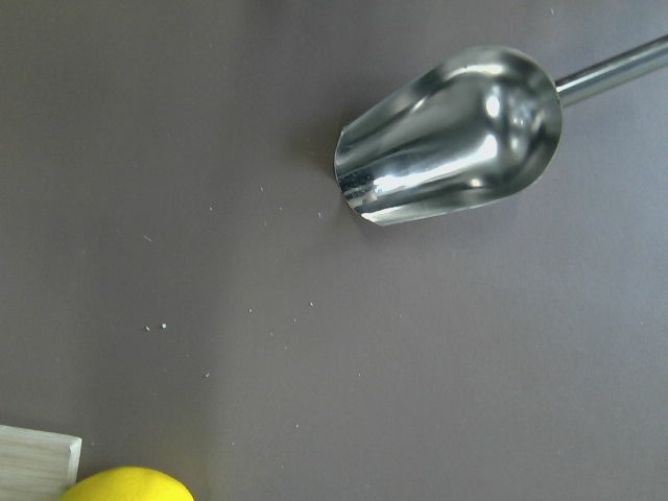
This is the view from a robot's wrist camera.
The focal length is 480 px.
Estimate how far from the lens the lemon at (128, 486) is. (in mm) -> 309 mm
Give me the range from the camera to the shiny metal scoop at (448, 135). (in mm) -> 326 mm
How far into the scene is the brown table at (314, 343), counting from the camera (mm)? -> 344 mm
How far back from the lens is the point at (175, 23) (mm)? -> 327 mm
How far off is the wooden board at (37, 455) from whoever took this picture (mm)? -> 326 mm
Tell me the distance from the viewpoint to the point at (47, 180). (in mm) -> 323 mm
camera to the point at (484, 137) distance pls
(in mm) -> 326 mm
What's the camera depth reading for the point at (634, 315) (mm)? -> 367 mm
